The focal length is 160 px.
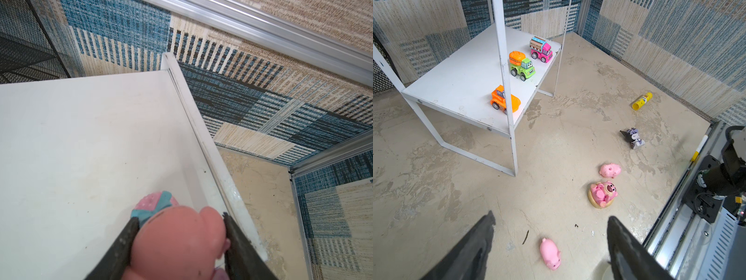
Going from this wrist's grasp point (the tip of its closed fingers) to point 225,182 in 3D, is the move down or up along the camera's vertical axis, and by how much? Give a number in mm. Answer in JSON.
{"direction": "up", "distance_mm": 18}

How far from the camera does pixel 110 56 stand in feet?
1.220

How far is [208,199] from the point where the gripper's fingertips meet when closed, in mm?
51

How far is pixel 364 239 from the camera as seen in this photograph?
414mm

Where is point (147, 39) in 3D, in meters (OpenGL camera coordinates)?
(-0.084, 0.199, -0.328)

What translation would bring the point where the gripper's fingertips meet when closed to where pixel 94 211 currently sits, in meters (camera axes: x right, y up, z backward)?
(-0.063, 0.000, -0.020)

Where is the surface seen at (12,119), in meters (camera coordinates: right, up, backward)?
(-0.149, 0.017, -0.128)

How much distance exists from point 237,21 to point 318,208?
60.1 cm

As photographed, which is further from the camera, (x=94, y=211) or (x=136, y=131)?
(x=136, y=131)

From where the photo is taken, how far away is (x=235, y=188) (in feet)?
0.407

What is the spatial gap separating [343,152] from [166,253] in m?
0.636

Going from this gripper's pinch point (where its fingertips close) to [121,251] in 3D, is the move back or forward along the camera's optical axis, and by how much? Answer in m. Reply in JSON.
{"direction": "back", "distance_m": 0.026}

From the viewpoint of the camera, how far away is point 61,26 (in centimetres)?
32.9

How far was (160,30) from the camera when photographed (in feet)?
1.014

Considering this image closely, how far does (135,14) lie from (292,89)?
368 mm

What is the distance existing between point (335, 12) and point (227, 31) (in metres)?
0.168

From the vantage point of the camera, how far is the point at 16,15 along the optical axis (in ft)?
1.035

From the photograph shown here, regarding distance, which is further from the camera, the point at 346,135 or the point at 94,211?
the point at 346,135

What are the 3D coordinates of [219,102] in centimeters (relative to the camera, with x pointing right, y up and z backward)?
(9.0, 9.7, -44.3)

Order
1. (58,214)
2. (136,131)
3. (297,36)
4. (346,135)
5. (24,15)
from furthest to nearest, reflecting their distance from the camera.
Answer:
(346,135) → (24,15) → (297,36) → (136,131) → (58,214)

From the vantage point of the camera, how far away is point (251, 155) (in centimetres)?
59.7

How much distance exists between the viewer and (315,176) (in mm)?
572

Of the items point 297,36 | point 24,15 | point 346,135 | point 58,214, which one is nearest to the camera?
point 58,214

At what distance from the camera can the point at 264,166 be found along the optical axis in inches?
23.29

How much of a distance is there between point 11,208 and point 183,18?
13.07 inches

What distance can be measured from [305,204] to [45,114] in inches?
29.40

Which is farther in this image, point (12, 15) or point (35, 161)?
point (12, 15)
